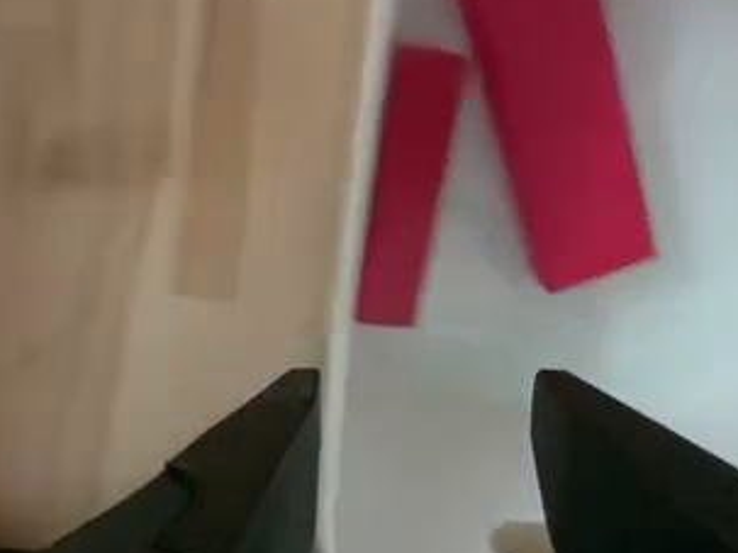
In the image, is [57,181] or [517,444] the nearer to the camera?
[57,181]

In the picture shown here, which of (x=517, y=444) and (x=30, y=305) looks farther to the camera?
(x=517, y=444)

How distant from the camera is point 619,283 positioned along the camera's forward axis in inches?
8.55

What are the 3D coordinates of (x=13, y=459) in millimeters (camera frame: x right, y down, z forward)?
(-100, 51, 220)

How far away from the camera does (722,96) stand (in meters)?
0.204

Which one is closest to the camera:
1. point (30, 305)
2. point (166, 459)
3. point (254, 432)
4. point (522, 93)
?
point (254, 432)

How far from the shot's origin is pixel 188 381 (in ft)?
0.720

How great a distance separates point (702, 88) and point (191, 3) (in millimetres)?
130

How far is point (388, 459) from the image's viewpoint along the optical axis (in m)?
0.229

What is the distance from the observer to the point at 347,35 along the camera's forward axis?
0.193 meters

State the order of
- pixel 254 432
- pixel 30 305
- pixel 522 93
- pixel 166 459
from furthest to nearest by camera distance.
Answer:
pixel 166 459
pixel 30 305
pixel 522 93
pixel 254 432

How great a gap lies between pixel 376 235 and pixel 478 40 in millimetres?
53

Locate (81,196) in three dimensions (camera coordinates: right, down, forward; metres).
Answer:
(-0.072, -0.020, 0.198)

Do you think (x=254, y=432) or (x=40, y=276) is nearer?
(x=254, y=432)

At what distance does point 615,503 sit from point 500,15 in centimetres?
12.8

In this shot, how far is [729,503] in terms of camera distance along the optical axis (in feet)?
0.229

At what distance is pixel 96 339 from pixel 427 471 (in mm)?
100

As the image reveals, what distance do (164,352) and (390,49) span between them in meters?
0.100

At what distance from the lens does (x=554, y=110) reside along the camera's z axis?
0.610 feet

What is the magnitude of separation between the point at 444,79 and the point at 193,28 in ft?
0.201

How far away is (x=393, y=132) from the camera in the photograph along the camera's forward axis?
0.623ft

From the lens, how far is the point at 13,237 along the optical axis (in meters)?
0.199

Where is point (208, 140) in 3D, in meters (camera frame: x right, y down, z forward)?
(-0.040, -0.034, 0.198)
